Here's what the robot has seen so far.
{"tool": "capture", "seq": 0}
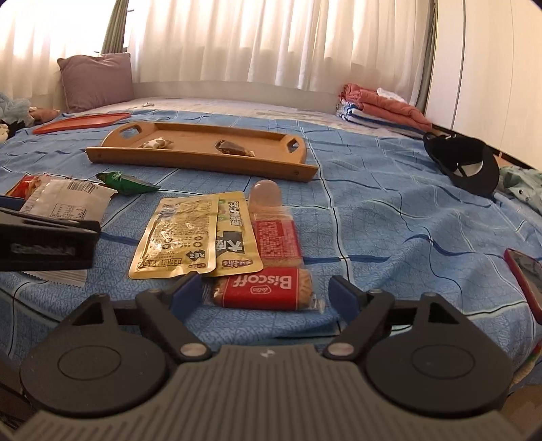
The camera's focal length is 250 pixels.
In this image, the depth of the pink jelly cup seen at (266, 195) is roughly 249 mm.
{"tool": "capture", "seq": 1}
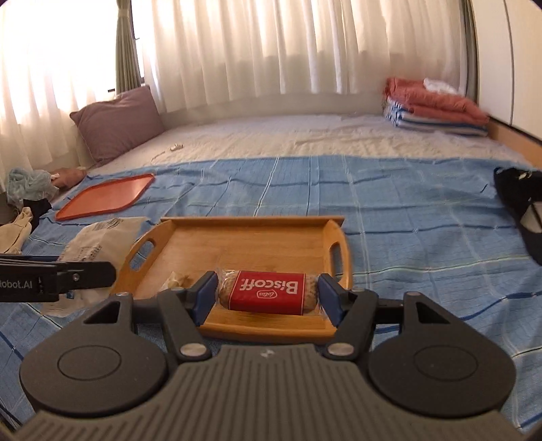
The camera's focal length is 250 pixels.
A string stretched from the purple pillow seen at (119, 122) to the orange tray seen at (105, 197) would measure 808 mm.
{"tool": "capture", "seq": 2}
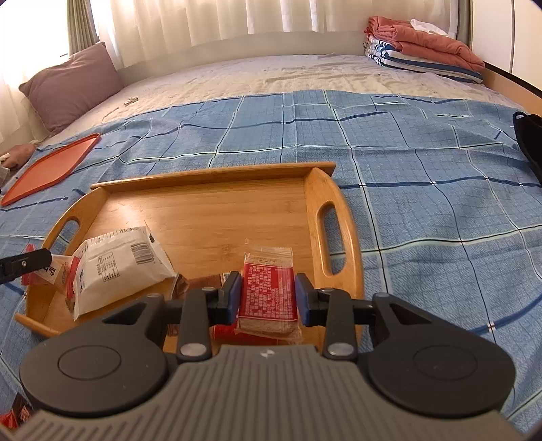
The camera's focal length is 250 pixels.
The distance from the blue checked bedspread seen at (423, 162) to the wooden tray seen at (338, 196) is 191 mm.
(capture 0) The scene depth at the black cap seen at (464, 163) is 608 mm.
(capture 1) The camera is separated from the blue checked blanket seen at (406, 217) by 460 mm.
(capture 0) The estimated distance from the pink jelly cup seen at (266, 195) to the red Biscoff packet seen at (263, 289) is 115 mm.
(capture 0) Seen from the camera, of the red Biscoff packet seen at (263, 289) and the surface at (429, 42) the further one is the surface at (429, 42).
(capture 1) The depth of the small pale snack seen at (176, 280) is 360 mm.
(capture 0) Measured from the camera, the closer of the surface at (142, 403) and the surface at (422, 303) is the surface at (142, 403).
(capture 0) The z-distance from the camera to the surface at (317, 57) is 1460 mm.
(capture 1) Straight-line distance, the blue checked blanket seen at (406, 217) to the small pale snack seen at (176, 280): 443 mm.
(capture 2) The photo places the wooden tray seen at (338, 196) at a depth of 244 mm.
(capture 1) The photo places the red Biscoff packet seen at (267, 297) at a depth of 131 mm.
